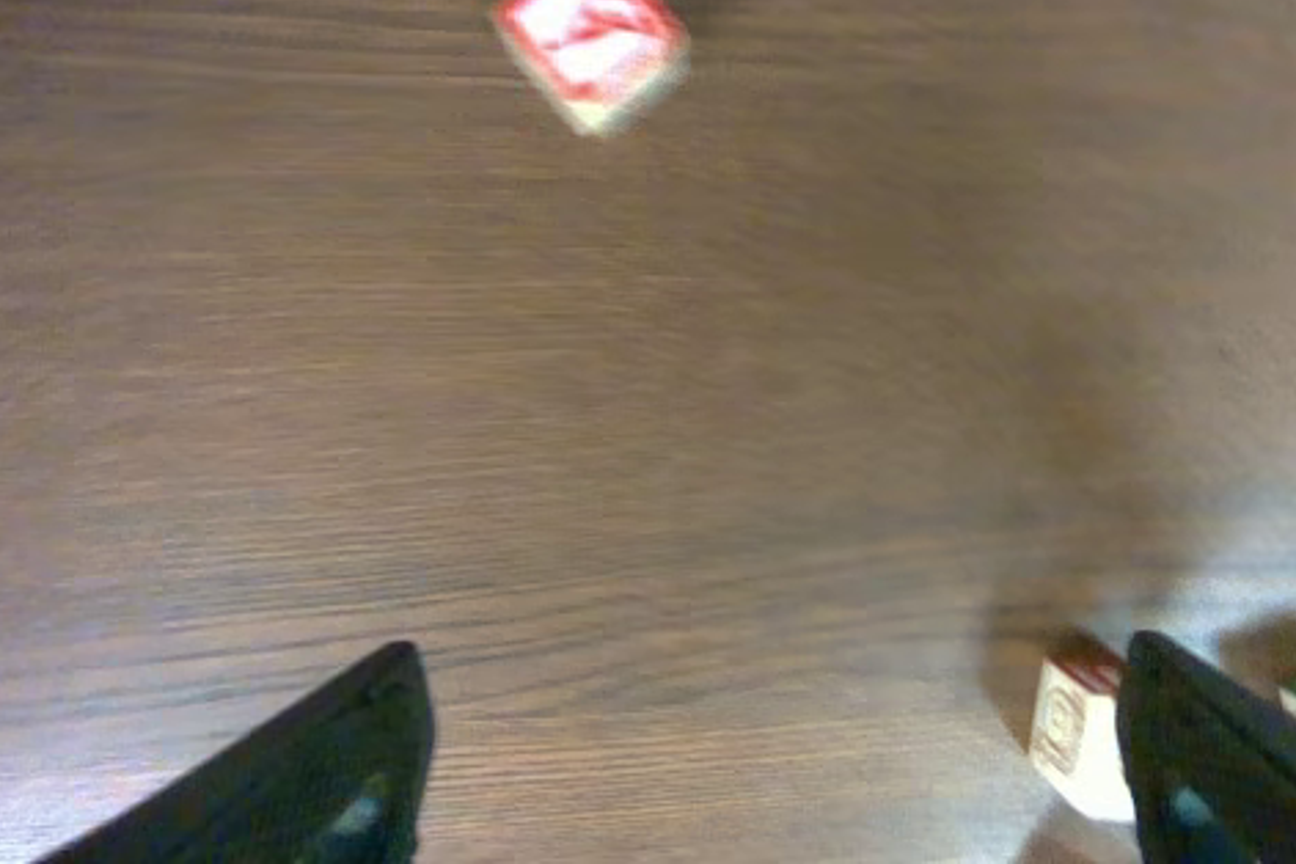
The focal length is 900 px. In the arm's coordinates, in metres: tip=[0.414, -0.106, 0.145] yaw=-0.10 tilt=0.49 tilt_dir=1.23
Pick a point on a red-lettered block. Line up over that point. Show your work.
Red-lettered block: pixel (592, 34)
Where the gripper would land: (707, 505)
Error right in the picture: about -0.029 m
Error up in the picture: about 0.116 m
Picture right, in the arm's axes = (cos(yaw), sin(yaw)) = (cos(-0.10), sin(-0.10)) = (0.995, -0.100)
Picture up, in the arm's axes = (-sin(yaw), cos(yaw)) = (0.100, 0.995)
Move = error right * picture right + error up * picture up = -0.029 * (0.995, -0.100) + 0.116 * (0.100, 0.995) = (-0.017, 0.118) m
New position = tip + move = (0.414, -0.106) + (-0.017, 0.118) = (0.397, 0.012) m
Length of the move = sqrt((-0.017)^2 + 0.118^2) = 0.119 m
Lined up before the move (within 0.02 m)? 0.119 >= 0.02, so no
